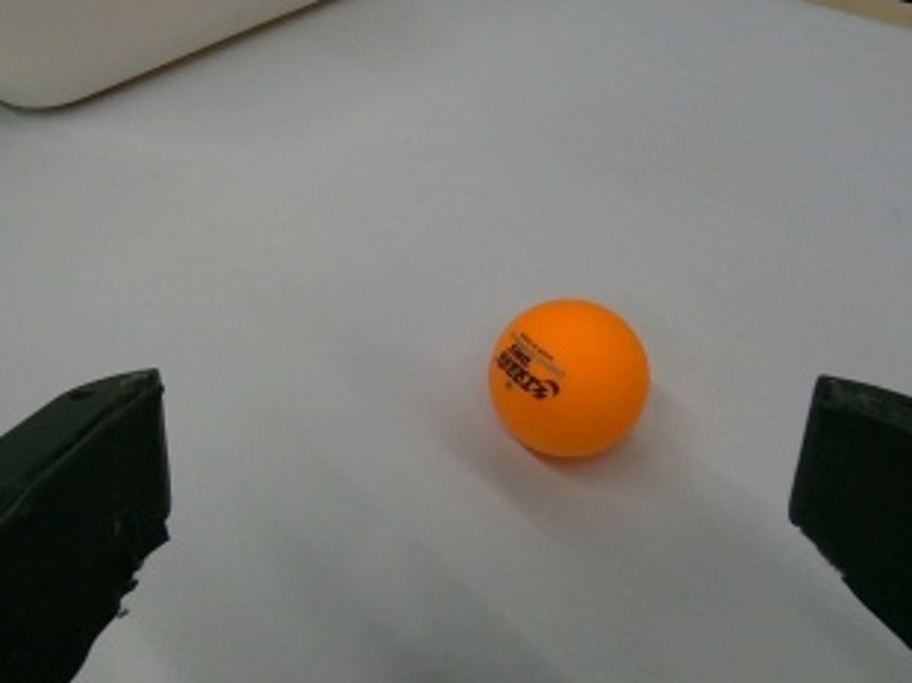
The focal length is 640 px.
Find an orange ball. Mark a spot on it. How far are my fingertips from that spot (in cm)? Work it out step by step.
Where the fingertips would meet: pixel (464, 378), depth ≈ 11.2 cm
Orange ball: pixel (569, 369), depth ≈ 14.6 cm
Ahead = object depth - fingertip depth = 14.6 - 11.2 = 3.4 cm
Right of the fingertips ≈ 2.7 cm
Down from the fingertips ≈ 0.0 cm
Distance = √(ahead² + right² + down²) = √(3.4² + 2.7² + 0.0²) = 4.3 cm
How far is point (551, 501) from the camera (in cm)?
16.1
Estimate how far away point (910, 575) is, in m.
0.071
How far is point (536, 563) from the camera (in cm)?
15.0
